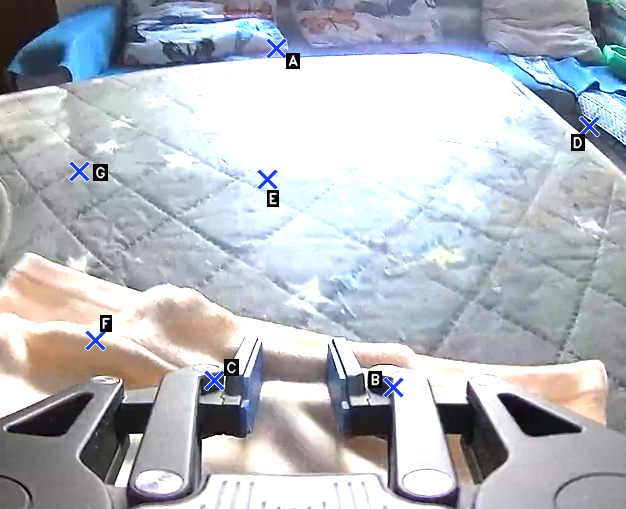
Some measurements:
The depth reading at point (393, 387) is 8.9 cm.
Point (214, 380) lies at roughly 9.4 cm from the camera.
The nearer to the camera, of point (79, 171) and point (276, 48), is point (79, 171).
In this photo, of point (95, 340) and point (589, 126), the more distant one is point (589, 126).
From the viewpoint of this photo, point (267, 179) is 29.2 cm away.
